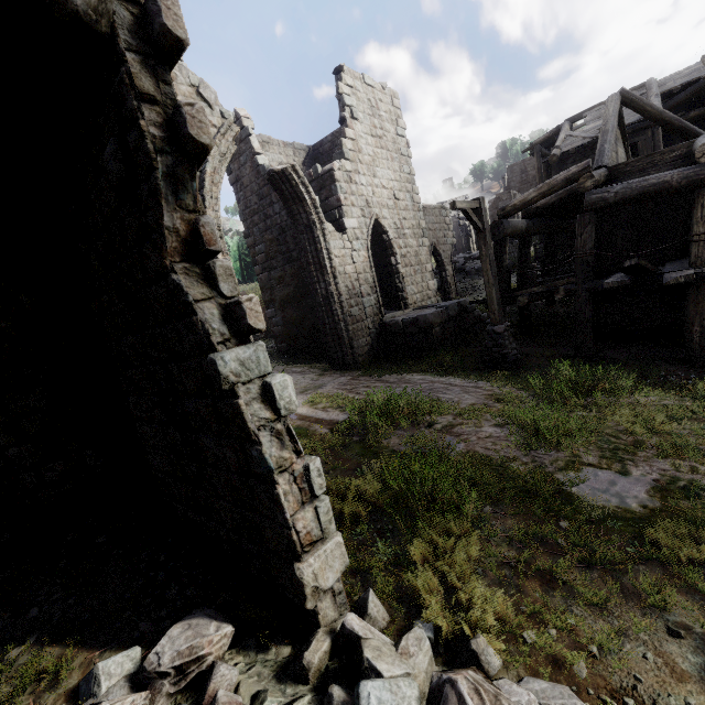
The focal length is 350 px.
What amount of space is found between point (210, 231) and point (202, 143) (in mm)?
750

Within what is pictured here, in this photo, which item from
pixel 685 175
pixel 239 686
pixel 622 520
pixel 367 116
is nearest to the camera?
pixel 239 686

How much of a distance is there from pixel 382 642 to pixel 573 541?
2.48 meters

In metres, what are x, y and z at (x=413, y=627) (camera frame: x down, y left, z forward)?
(2.55, -0.57, 3.27)

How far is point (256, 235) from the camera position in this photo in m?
16.0

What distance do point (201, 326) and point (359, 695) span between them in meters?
3.06

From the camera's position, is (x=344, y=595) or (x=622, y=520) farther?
(x=622, y=520)

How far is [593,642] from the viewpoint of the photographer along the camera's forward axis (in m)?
2.92

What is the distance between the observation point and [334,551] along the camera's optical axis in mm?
3406

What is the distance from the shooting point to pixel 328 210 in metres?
13.0

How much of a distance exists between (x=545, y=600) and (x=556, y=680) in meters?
0.70

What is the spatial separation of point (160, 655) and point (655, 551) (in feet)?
16.4

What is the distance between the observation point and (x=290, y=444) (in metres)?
3.29

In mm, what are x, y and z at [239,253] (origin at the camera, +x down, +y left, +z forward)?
(-9859, 11291, 35250)

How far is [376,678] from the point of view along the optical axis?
254cm

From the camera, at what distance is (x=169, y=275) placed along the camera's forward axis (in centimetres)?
336

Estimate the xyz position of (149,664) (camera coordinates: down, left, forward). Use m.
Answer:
(2.72, 1.77, 3.07)

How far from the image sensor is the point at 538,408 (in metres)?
6.95

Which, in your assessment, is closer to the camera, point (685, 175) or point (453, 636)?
point (453, 636)

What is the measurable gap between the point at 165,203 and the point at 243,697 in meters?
4.18

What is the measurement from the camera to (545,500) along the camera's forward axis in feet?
15.4

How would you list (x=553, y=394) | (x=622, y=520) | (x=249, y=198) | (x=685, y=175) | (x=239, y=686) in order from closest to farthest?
(x=239, y=686) < (x=622, y=520) < (x=553, y=394) < (x=685, y=175) < (x=249, y=198)
